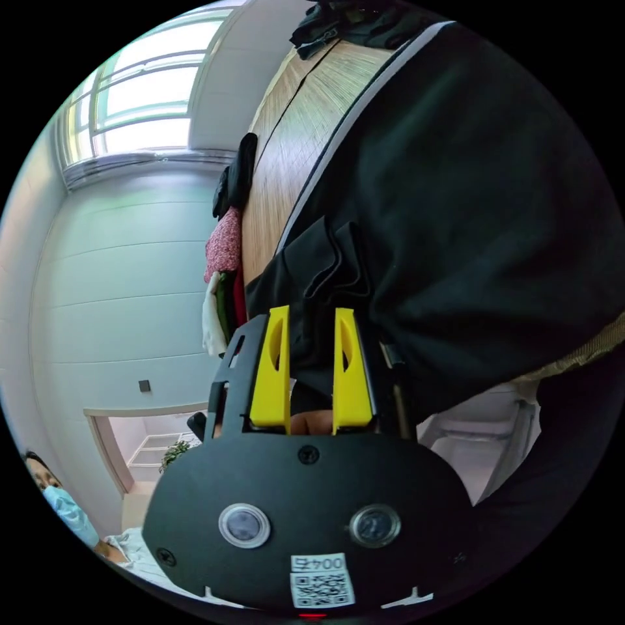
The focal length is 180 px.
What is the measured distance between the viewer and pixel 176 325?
1631 millimetres

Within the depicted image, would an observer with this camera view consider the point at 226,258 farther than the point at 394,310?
Yes

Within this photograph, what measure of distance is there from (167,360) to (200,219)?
1.750 metres

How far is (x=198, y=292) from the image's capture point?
1.801 m

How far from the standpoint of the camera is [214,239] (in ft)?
3.229

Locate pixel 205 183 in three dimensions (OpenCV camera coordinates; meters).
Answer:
(-1.520, -1.908, 1.930)

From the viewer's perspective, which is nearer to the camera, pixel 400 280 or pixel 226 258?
pixel 400 280

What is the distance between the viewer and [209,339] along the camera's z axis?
38.41 inches

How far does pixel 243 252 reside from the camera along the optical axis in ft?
3.089

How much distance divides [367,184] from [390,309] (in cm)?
14.5

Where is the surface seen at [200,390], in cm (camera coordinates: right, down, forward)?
(-118.5, 79.5, 163.5)

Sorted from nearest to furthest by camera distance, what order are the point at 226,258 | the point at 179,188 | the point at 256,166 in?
1. the point at 256,166
2. the point at 226,258
3. the point at 179,188

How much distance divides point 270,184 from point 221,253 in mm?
575

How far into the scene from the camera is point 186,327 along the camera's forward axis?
5.527 feet

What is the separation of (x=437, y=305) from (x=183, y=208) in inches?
109.81

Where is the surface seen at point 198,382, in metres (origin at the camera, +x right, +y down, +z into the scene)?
(-1.204, 0.704, 1.646)

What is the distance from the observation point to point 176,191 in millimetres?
1718

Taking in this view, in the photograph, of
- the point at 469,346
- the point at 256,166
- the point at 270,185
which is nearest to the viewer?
the point at 469,346

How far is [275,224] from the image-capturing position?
500 mm

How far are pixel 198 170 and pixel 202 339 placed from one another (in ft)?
8.105

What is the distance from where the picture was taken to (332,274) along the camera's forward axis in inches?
8.67

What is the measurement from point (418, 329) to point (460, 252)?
0.075 metres

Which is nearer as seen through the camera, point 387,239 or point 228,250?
point 387,239
